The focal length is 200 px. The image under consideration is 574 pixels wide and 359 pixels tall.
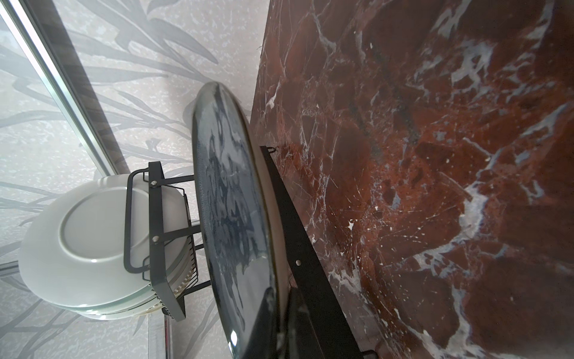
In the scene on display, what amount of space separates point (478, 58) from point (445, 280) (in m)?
0.163

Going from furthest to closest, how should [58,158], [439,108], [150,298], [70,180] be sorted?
[70,180]
[58,158]
[150,298]
[439,108]

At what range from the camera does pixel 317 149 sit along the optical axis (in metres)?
0.314

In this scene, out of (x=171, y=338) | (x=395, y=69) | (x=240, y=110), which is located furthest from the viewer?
(x=171, y=338)

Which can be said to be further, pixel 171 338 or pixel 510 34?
pixel 171 338

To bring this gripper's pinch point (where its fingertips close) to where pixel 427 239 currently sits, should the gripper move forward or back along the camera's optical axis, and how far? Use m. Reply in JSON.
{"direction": "forward", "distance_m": 0.088}

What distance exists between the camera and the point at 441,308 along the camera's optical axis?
0.181 metres

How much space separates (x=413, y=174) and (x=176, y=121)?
569 mm

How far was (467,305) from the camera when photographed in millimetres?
162

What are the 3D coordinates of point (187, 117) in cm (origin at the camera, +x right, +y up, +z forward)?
(-25.4, 16.1, 55.6)

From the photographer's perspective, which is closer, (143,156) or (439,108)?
(439,108)

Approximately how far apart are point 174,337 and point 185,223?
0.698 meters

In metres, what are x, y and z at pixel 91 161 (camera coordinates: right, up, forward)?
(-0.518, 0.048, 0.553)

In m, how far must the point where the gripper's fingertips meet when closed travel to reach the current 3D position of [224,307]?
0.088

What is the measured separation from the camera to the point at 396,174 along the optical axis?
0.201 m

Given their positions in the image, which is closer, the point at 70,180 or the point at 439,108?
the point at 439,108

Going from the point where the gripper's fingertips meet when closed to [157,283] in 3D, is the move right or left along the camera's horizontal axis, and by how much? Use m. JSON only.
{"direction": "left", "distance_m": 0.155}

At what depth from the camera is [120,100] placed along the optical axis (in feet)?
1.524

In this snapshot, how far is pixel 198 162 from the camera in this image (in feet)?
0.552

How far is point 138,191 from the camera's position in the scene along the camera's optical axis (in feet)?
1.068

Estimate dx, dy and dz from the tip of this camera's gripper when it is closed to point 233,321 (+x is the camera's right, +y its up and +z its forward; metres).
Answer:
(-0.034, -0.044, 0.051)

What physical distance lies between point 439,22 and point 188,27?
1.427ft

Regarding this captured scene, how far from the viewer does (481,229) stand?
0.148m

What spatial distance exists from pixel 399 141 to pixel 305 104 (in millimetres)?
169

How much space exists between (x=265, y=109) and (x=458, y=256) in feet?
1.377

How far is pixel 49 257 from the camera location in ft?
0.819

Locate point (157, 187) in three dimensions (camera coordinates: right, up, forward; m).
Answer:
(-0.203, -0.011, 0.333)
